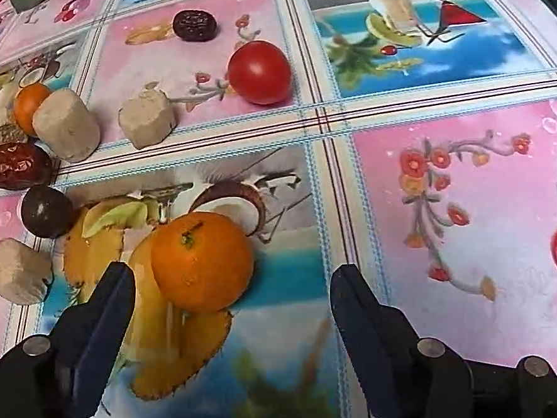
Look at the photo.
If the tomato seen at (260, 72) had to go to where the large orange seen at (202, 261) is, what would the move be in the camera's left/right, up/down and forward/back directions? Give it in inches. 0.9 left, 2.9 down, 2.1 back
Is the tomato seen at (260, 72) too wide for fingers limited to a 0.6 in opening? Answer yes or no. yes
